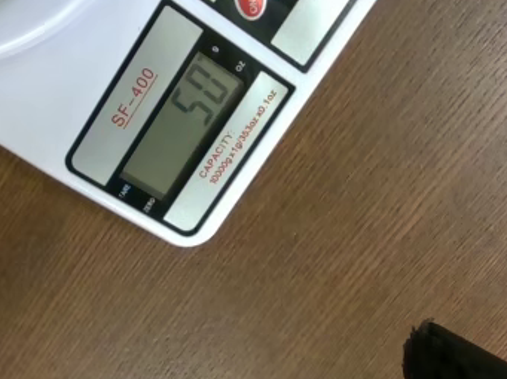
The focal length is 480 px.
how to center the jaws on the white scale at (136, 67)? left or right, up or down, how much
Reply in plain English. 1.7 cm to the left and 3.2 cm up in the end effector's frame.
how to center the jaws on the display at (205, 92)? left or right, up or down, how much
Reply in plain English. 0.7 cm to the right and 2.3 cm up in the end effector's frame.
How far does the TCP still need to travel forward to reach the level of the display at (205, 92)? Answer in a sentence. It's 9.5 cm.
